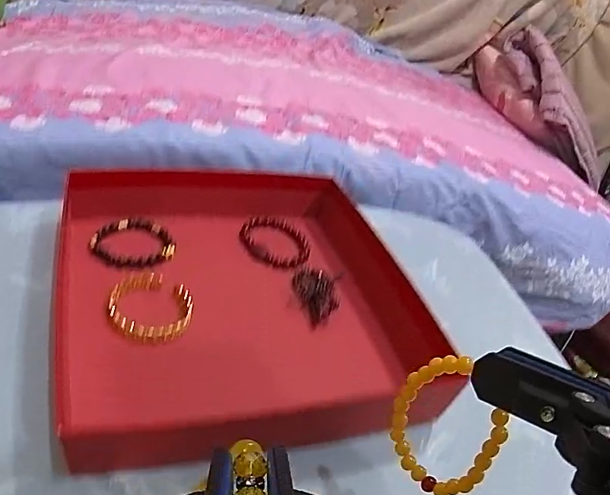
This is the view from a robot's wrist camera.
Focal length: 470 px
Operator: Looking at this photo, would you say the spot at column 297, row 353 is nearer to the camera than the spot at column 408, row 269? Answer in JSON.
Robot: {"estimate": true}
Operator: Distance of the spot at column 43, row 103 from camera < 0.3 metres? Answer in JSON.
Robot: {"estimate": false}
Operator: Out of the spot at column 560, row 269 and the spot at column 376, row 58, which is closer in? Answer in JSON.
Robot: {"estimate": "spot at column 560, row 269"}
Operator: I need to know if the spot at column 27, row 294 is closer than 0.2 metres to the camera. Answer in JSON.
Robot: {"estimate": false}
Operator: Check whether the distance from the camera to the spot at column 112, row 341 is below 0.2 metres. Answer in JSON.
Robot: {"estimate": false}
